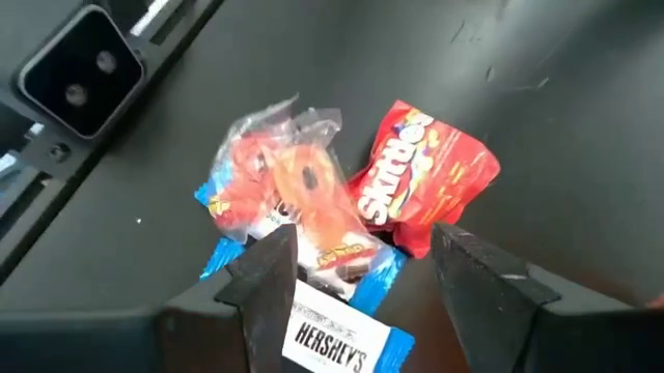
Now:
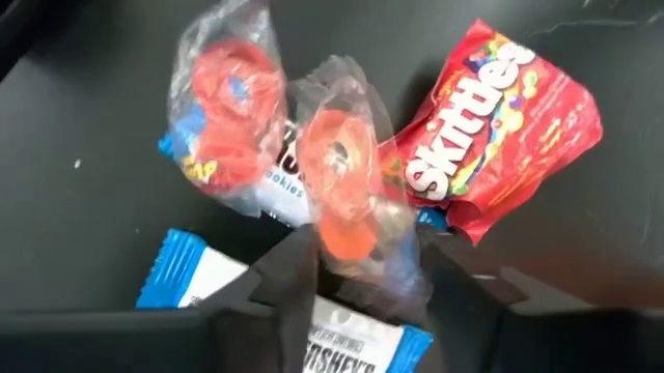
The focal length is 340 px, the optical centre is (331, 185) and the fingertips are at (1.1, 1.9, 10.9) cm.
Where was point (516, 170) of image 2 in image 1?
[434, 197]
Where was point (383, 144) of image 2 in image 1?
[341, 187]
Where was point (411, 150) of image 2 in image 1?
[360, 191]
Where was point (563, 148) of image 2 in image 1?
[470, 180]
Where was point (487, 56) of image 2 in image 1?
[404, 123]
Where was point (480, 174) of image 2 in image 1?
[408, 201]
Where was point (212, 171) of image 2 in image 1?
[225, 208]
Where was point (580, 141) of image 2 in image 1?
[482, 175]
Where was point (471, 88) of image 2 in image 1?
[396, 145]
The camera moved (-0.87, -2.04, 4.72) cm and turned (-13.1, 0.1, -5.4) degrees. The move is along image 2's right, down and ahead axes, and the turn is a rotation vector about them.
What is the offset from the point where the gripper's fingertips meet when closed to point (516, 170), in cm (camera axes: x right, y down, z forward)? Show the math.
Match in image 1: (434, 197)
Lens distortion: small
Corrected for the turn = (434, 197) rotated by (13.1, -0.1, 5.4) degrees = (437, 128)
Shift in x = 437 - 516 = -79 px
Pixels from centre = 437 - 331 = 106 px
Depth = (focal length * move right - pixels from centre * move ahead) / shift = (340 * (-0.87) - 106 * 4.72) / (-79) = (-295.8 - 500.32) / (-79) = -796.12 / (-79) = 10.1 cm
Right of the camera = (x - centre x) * depth / focal length = (516 - 331) * 10.1 / 340 = 5.5 cm
Down from the camera = (y - centre y) * depth / focal length = (170 - 185) * 10.1 / 340 = -0.4 cm
From the fingertips = (right, down, depth) - fingertips = (5.5, -0.4, 10.1) - (1.1, 1.9, 10.9) = (4.4, -2.3, -0.8) cm
Would the fingertips close on that exact spot? no
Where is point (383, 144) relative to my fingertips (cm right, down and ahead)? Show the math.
Match in image 1: (341, 187)
Lens distortion: small
Corrected for the turn = (341, 187) rotated by (13.1, -0.1, 5.4) degrees = (344, 109)
Shift in x = 344 - 383 = -39 px
Pixels from centre = 344 - 331 = 13 px
Depth = (focal length * move right - pixels from centre * move ahead) / shift = (340 * (-0.87) - 13 * 4.72) / (-39) = (-295.8 - 61.36) / (-39) = -357.16 / (-39) = 9.2 cm
Right of the camera = (x - centre x) * depth / focal length = (383 - 331) * 9.2 / 340 = 1.4 cm
Down from the camera = (y - centre y) * depth / focal length = (144 - 185) * 9.2 / 340 = -1.1 cm
From the fingertips = (right, down, depth) - fingertips = (1.4, -1.1, 9.2) - (1.1, 1.9, 10.9) = (0.3, -3.0, -1.7) cm
Would the fingertips close on that exact spot? no
